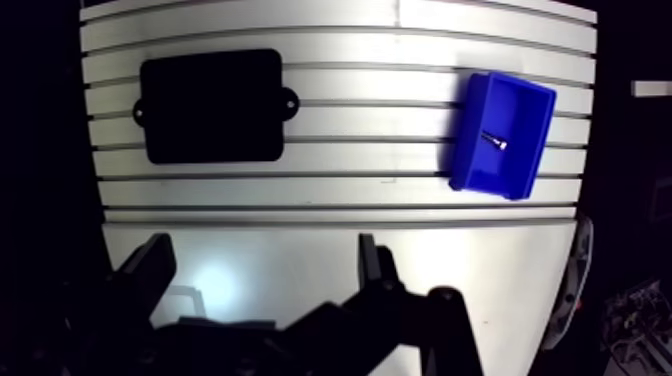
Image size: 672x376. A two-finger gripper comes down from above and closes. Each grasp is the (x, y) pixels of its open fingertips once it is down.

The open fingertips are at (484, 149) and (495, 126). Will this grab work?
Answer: Yes

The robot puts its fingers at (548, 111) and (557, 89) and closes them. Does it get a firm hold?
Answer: No

